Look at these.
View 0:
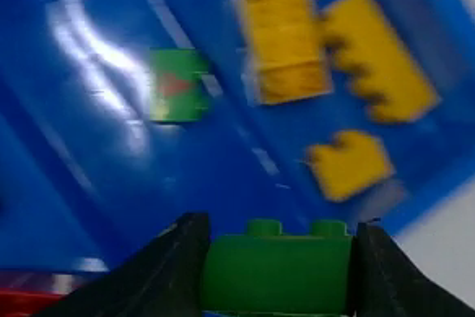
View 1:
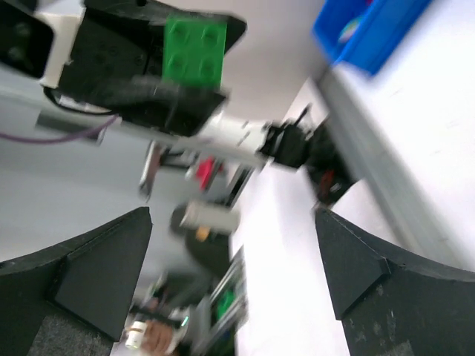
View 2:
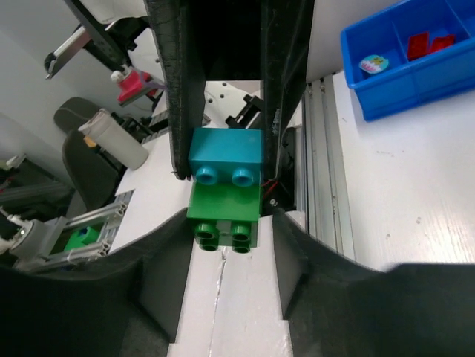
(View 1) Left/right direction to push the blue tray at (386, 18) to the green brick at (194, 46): left.
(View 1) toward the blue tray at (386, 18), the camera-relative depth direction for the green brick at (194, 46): farther
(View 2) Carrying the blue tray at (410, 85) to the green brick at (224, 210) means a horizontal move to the left in the frame.
